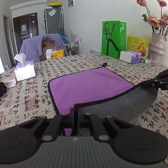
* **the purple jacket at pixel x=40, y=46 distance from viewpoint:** 89.2 cm
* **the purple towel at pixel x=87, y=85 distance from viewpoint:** 34.6 cm
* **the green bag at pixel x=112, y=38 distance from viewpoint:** 61.5 cm
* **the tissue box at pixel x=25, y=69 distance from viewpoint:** 38.1 cm
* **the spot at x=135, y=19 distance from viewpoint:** 67.6 cm
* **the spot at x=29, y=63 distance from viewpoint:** 39.6 cm
